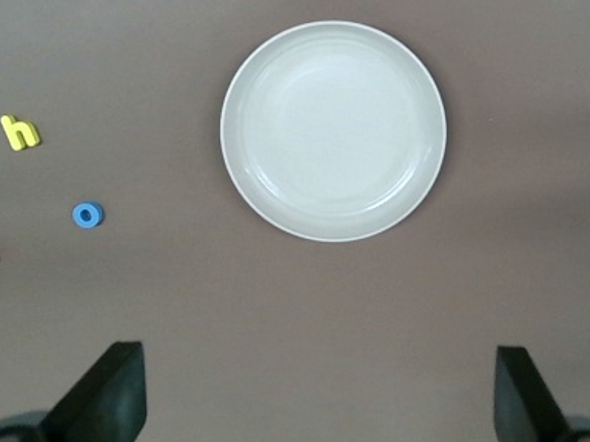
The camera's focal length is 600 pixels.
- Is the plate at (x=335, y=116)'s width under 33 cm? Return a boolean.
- true
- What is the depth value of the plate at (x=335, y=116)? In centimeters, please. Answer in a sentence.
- The camera is 54 cm from the plate at (x=335, y=116).
